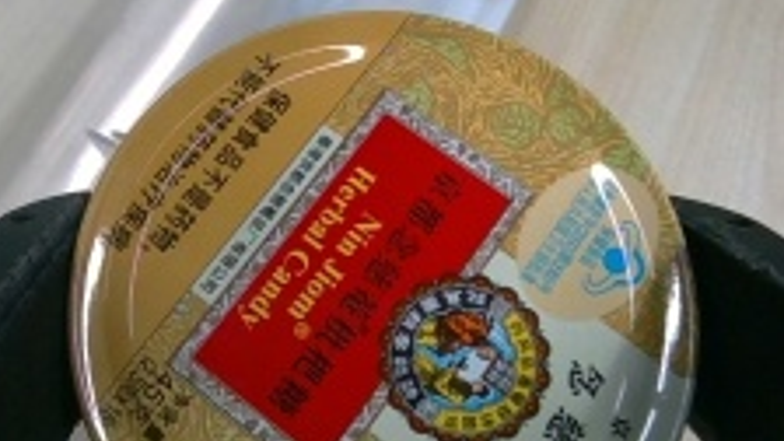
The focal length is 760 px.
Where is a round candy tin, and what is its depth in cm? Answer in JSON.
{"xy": [386, 302], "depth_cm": 7.8}
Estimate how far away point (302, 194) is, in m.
0.080
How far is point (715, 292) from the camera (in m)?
0.084
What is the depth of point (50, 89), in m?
0.241
